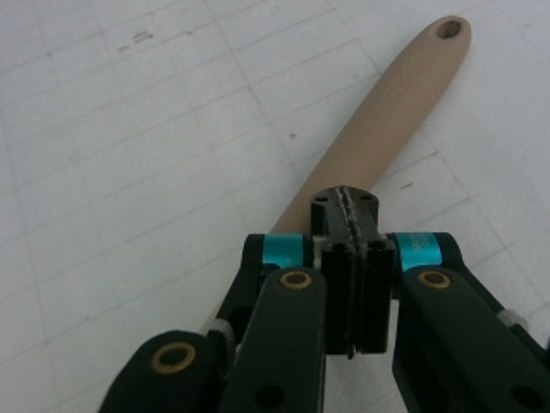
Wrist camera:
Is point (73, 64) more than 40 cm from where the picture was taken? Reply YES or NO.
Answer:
NO
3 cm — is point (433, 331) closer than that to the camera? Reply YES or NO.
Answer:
NO
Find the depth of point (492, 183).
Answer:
12.1 cm
